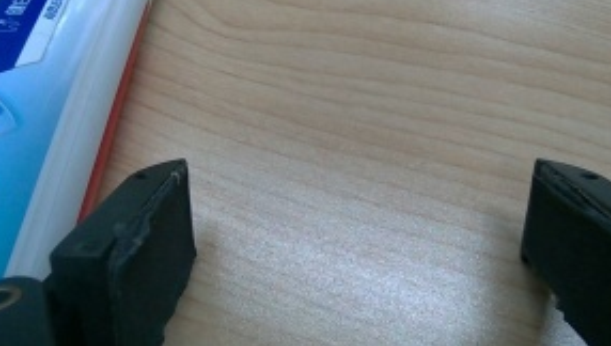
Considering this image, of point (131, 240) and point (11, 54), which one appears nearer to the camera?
point (131, 240)

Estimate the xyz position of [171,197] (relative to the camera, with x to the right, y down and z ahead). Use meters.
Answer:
(-0.023, 0.004, 0.081)

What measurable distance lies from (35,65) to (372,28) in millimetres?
89

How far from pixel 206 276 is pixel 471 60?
9.3 centimetres

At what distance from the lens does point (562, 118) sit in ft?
0.399

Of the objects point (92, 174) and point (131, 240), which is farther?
point (92, 174)

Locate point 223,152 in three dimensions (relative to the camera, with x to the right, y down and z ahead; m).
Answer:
(-0.021, -0.005, 0.120)

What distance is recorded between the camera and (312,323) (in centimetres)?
10.0

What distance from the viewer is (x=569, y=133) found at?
0.119 metres

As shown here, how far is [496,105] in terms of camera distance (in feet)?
0.407

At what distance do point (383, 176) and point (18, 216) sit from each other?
0.077 m

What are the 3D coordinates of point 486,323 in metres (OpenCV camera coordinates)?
(0.039, 0.032, 0.099)

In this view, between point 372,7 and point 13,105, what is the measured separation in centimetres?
10.1

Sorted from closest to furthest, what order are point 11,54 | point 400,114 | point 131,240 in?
point 131,240 → point 11,54 → point 400,114

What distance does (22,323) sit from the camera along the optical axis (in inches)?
2.12

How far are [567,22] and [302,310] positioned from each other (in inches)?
4.57

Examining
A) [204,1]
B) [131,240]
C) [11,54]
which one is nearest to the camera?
[131,240]

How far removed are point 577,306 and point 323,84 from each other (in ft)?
0.268

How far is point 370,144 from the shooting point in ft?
0.393

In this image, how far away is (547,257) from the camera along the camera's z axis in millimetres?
82

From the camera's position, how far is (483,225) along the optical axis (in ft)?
0.357

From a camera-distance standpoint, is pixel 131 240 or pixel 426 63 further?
pixel 426 63

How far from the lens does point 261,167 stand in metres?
0.118
